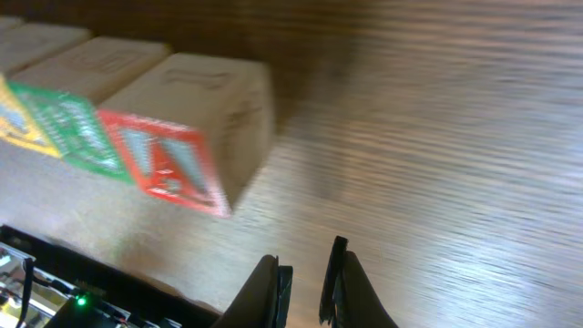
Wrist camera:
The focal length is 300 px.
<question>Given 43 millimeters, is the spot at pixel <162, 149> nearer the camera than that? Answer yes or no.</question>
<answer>No.</answer>
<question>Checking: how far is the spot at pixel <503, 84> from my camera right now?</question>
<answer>60 millimeters.</answer>
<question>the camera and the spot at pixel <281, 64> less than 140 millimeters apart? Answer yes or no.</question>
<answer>Yes.</answer>
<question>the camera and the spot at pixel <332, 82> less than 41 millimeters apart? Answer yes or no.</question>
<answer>No.</answer>
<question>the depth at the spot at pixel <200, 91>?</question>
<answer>68 millimeters.</answer>
